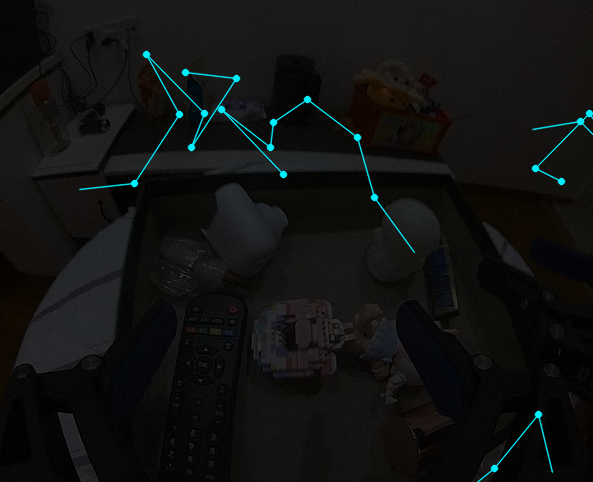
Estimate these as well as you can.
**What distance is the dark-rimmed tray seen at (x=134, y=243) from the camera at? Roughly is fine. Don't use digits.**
One hundred sixty-three millimetres.

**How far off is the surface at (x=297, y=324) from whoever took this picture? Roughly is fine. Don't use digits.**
One hundred sixty-four millimetres.

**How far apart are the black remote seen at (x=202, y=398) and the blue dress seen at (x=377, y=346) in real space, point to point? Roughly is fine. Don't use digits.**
One hundred fourteen millimetres.

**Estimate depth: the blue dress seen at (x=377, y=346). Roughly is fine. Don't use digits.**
One hundred sixty-six millimetres.

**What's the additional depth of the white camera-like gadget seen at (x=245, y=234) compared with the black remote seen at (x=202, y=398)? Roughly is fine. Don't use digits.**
Thirty-nine millimetres.

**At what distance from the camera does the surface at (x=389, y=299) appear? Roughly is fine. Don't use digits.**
Two hundred nineteen millimetres.

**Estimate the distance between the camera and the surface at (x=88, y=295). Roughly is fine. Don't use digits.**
One hundred eighty millimetres.

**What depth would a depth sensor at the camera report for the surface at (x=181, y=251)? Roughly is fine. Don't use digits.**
One hundred ninety-seven millimetres.

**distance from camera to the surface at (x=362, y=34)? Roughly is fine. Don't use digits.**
Seven hundred sixty-five millimetres.

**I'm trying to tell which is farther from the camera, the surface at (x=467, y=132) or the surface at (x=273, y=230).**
The surface at (x=467, y=132).

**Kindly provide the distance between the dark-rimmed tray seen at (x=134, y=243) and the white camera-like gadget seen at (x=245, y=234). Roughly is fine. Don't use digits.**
Seventy-six millimetres.

